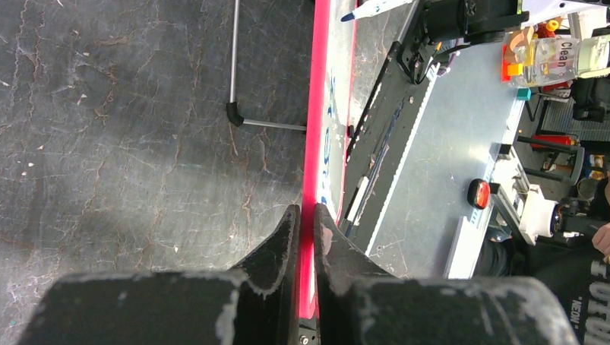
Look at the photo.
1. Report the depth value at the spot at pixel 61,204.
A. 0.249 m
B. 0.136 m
A.
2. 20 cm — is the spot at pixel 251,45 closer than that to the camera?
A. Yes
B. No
B.
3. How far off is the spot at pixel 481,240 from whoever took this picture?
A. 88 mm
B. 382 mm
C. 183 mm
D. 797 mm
D.
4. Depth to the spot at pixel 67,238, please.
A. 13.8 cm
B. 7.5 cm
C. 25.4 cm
C.
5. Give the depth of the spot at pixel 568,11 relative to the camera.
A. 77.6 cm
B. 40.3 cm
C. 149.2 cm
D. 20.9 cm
B.
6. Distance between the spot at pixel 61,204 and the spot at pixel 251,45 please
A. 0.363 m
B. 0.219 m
B.
